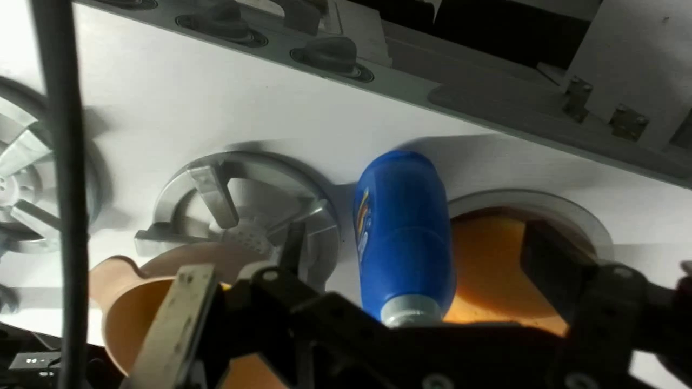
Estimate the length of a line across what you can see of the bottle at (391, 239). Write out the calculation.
Physical size ≈ 4.7 cm
Opposite edges: (356, 243), (450, 234)
Size in the image = sqrt((450 - 356)^2 + (243 - 234)^2) = 94 px
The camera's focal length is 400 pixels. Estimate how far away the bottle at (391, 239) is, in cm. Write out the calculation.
Depth = focal length * physical size / size in the image = 400 * 4.7 / 94 = 20.0 cm
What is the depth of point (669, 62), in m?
0.331
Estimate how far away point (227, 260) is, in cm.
21.5
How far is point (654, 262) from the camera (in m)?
0.275
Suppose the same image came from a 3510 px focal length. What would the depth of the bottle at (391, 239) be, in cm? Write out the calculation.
Depth = focal length * physical size / size in the image = 3510 * 4.7 / 94 = 175.5 cm
